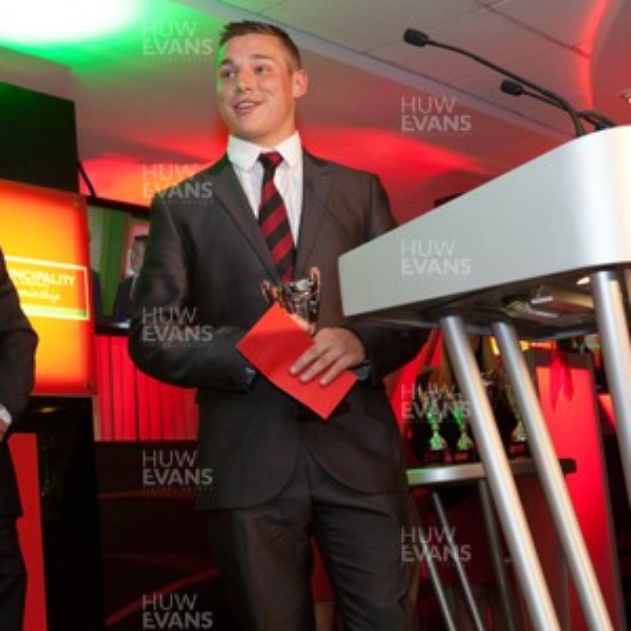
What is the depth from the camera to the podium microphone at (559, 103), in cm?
142.2
